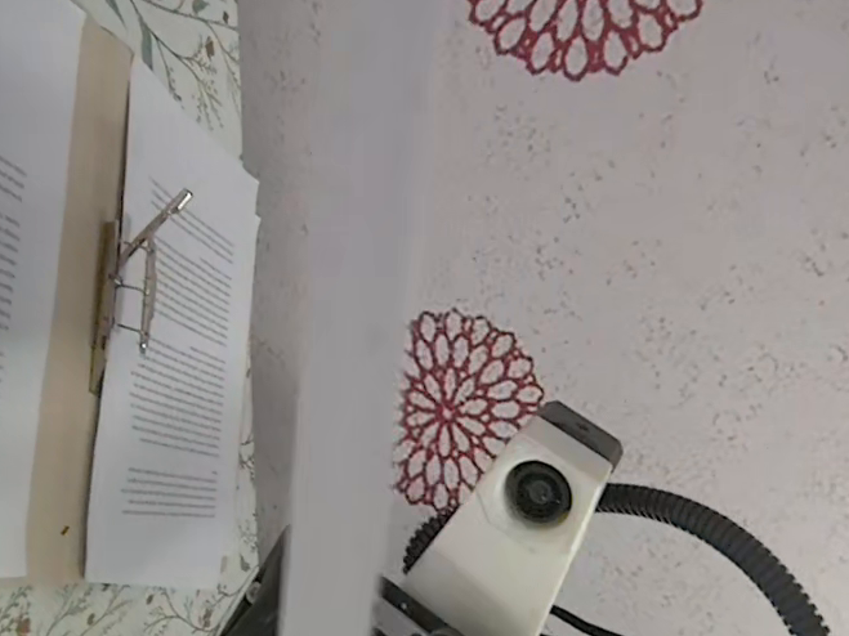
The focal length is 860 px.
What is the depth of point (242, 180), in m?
0.721
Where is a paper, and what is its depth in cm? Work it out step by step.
Pixel: (165, 451)
Opposite edges: (157, 586), (190, 116)
Apparent span = sqrt((190 - 157)^2 + (586 - 116)^2) = 471 px
Real span ≈ 31.6 cm
Depth = focal length * real span / apparent span = 860 * 31.6 / 471 = 57.7 cm
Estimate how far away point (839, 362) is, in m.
0.664
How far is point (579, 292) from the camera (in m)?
0.718
